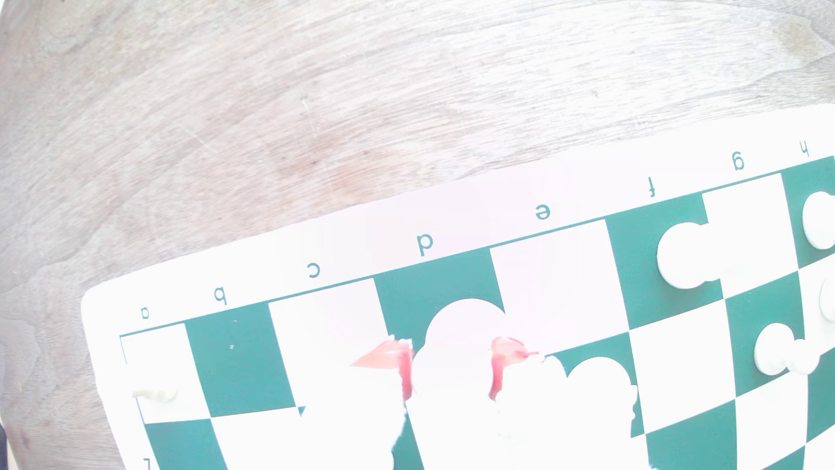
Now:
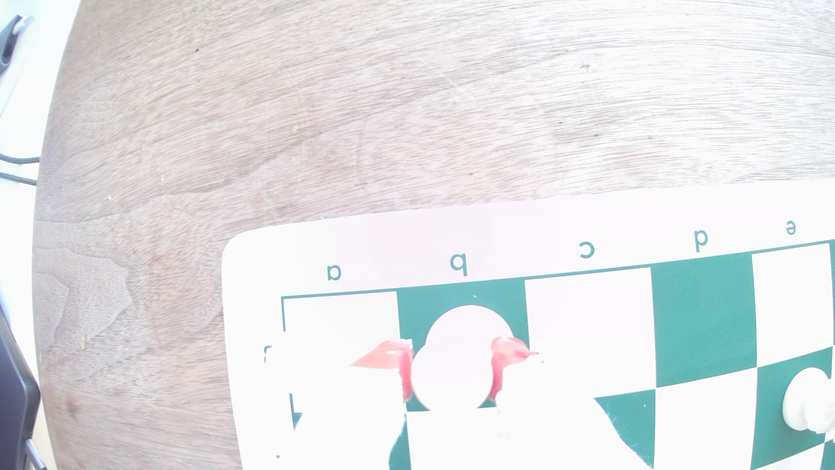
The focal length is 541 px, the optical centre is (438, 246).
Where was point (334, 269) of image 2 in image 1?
[144, 310]
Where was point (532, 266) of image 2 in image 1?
[271, 290]
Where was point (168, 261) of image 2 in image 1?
[54, 317]
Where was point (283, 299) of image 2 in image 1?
[121, 337]
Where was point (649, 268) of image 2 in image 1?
[373, 278]
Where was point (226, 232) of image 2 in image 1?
[81, 290]
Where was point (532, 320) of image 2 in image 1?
[280, 336]
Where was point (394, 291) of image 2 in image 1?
[183, 323]
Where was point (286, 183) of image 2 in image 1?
[108, 247]
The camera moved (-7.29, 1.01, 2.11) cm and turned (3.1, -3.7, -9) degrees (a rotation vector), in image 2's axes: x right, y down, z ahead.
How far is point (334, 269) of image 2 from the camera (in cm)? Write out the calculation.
In image 1: (144, 310)
Lens distortion: too large to triangulate
Depth by eye ≈ 16.0 cm
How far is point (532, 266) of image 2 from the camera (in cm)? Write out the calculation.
In image 1: (271, 290)
Lens distortion: too large to triangulate
Depth by eye ≈ 15.2 cm
